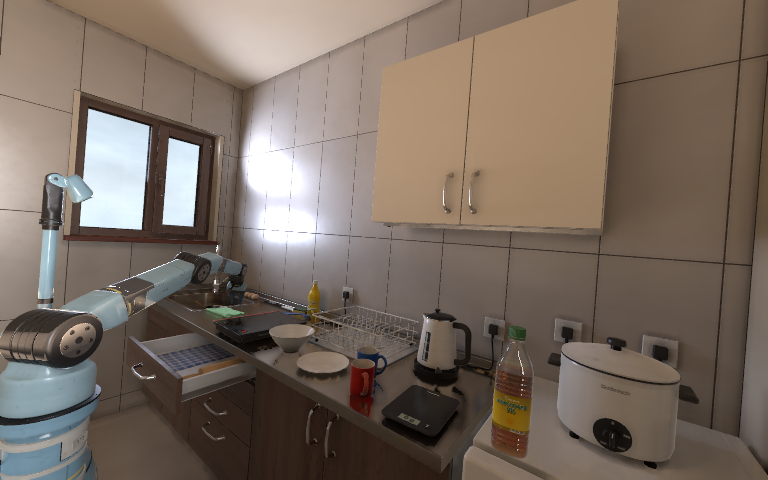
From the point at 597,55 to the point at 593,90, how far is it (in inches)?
3.79

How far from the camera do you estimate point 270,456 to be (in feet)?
3.99

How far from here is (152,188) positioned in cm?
219.5

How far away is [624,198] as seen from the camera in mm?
1027

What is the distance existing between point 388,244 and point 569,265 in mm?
829

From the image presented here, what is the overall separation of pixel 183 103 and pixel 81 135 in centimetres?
64.8

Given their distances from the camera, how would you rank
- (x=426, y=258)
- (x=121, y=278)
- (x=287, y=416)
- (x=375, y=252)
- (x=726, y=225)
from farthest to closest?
(x=121, y=278) → (x=375, y=252) → (x=426, y=258) → (x=287, y=416) → (x=726, y=225)

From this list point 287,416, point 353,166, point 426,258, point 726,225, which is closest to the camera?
point 726,225

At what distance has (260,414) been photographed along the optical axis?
1.27 meters

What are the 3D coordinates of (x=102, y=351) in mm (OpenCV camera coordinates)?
(-1837, 728, 1959)

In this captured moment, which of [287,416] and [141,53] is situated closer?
[287,416]

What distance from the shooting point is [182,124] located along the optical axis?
7.455 ft

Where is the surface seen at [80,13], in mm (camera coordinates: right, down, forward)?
(-1789, -1335, 1769)

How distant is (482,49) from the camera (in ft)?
3.36

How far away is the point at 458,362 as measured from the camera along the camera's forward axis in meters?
1.15

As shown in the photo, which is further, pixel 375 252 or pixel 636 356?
pixel 375 252

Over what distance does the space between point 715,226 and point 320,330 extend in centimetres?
158.8

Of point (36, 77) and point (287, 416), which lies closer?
point (287, 416)

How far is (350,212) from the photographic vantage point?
5.837 feet

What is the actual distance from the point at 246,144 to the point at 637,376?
275.4 cm

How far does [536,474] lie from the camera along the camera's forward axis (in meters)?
0.64

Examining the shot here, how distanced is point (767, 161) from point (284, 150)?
2.29 meters

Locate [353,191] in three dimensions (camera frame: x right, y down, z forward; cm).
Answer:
(-18.0, -28.7, 177.4)
